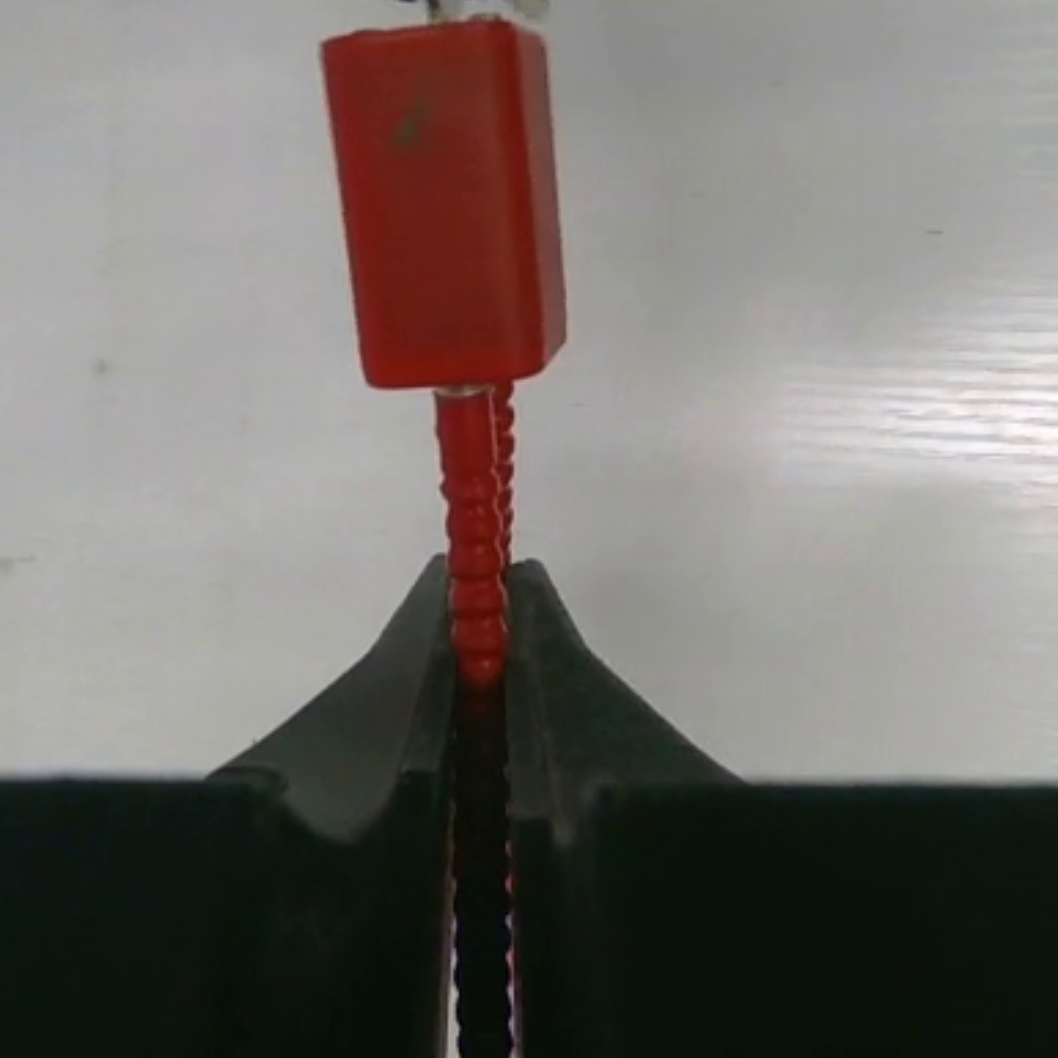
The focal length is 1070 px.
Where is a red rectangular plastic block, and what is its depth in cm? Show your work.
Location: (443, 103)
Opposite edges: (430, 24), (468, 382)
Size in the image = √((468 − 430)² + (382 − 24)²) = 360 px
Actual size ≈ 3.1 cm
Distance = focal length × actual size ÷ size in the image = 1070 × 3.1 ÷ 360 = 9.2 cm
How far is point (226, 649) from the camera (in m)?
0.261
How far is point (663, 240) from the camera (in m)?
0.227
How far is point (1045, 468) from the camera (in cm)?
19.9
